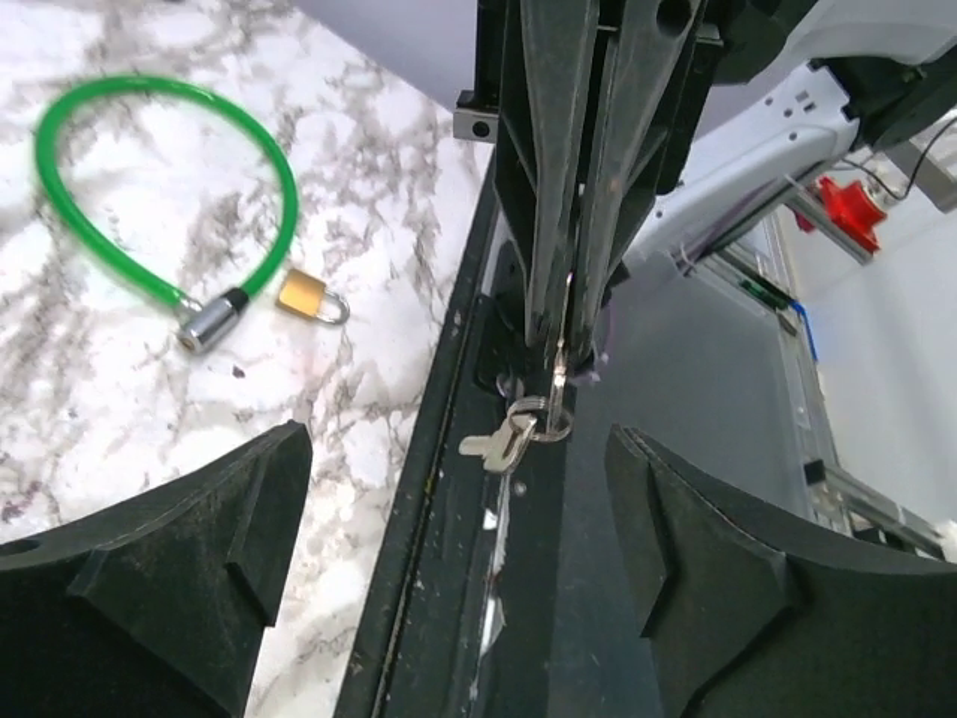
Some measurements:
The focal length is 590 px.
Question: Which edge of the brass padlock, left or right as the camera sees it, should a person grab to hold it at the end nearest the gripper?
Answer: right

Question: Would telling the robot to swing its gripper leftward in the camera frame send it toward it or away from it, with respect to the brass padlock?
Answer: toward it

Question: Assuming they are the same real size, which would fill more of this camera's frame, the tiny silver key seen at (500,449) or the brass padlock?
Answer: the tiny silver key

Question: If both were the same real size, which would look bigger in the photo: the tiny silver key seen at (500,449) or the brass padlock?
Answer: the tiny silver key

